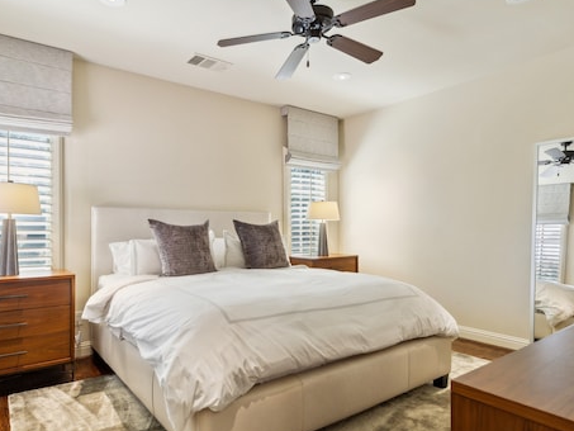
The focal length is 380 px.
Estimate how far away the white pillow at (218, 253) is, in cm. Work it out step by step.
Endpoints: (217, 237), (220, 268)
Physical size ≈ 30.2 cm
Size in pixels = sqrt((220 - 217)^2 + (268 - 237)^2) = 31 px
Distance from the camera = focal length * physical size / size in pixels = 380 * 30.2 / 31 = 370.2 cm
